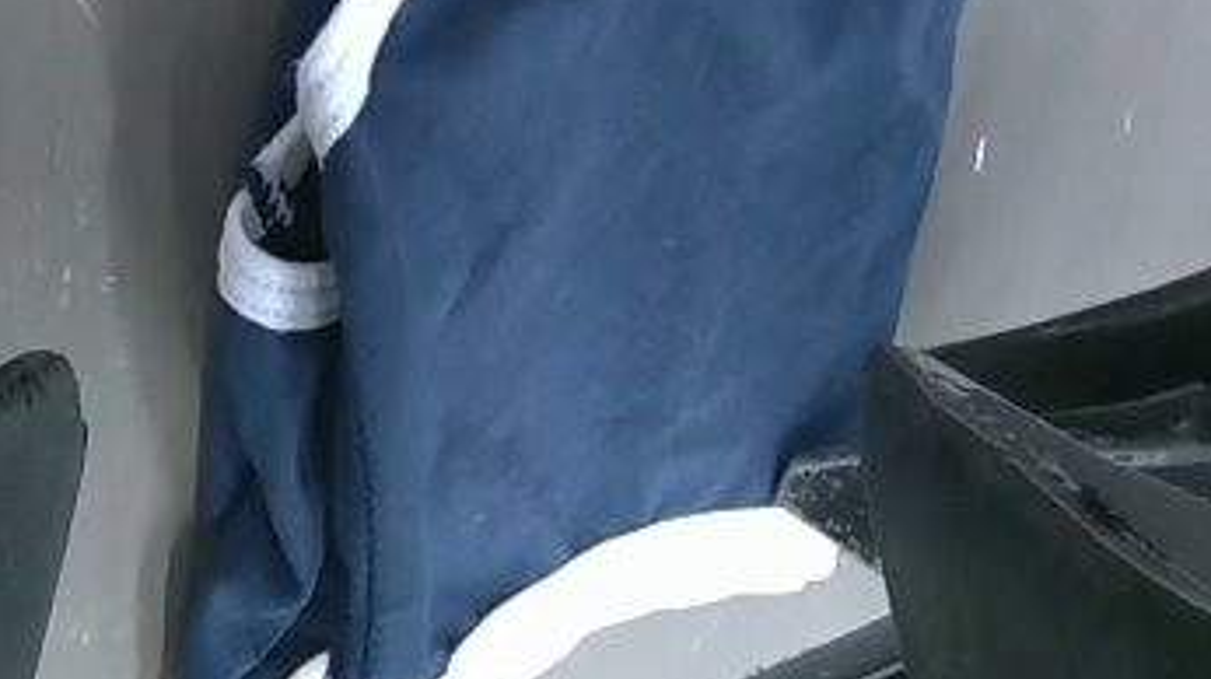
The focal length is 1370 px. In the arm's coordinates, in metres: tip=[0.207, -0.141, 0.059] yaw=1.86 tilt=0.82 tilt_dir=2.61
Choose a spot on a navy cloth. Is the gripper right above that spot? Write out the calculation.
Navy cloth: pixel (614, 211)
Going straight down, the gripper lands at: (334, 304)
Offset right in the picture ≈ 0.055 m
Offset up in the picture ≈ -0.003 m
Picture right, in the arm's axes = (cos(yaw), sin(yaw)) = (cos(1.86), sin(1.86)) = (-0.285, 0.958)
Picture up, in the arm's axes = (-sin(yaw), cos(yaw)) = (-0.958, -0.285)
Move = offset right × picture right + offset up × picture up = 0.055 × (-0.285, 0.958) + (-0.003) × (-0.958, -0.285) = (-0.013, 0.054) m
New position = tip + move = (0.207, -0.141) + (-0.013, 0.054) = (0.194, -0.087) m
Length of the move = √((-0.013)² + 0.054²) = 0.056 m
Lined up (within 0.02 m)? 0.056 ≥ 0.02, so no
